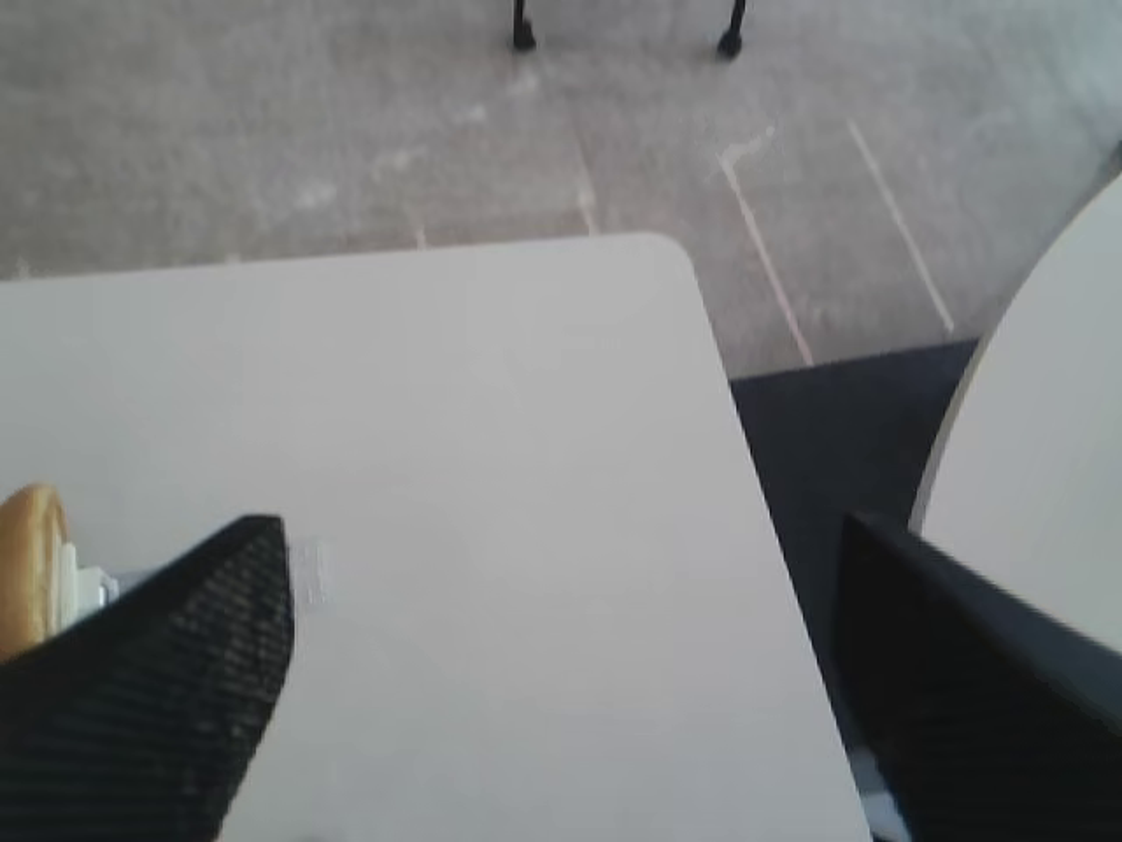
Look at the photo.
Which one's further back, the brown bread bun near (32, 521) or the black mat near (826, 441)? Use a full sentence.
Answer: Of the two, the brown bread bun near (32, 521) and the black mat near (826, 441), the farther is the black mat.
